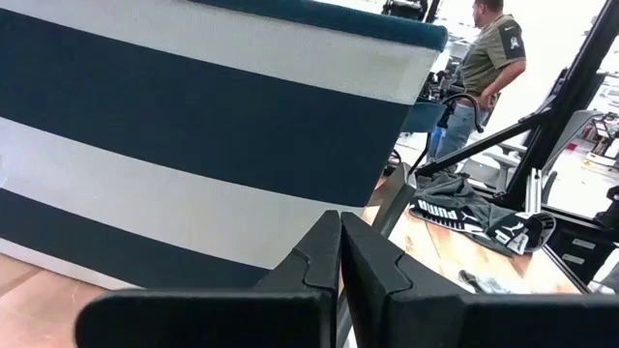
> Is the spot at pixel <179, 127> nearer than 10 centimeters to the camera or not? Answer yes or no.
no
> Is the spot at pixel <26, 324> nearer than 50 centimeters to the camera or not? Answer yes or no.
yes
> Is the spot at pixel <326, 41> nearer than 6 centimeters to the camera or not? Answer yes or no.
no
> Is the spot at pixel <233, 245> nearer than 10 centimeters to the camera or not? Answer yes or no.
no
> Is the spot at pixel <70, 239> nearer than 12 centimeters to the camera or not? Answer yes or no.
no
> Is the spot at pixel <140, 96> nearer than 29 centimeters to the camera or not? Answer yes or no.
yes
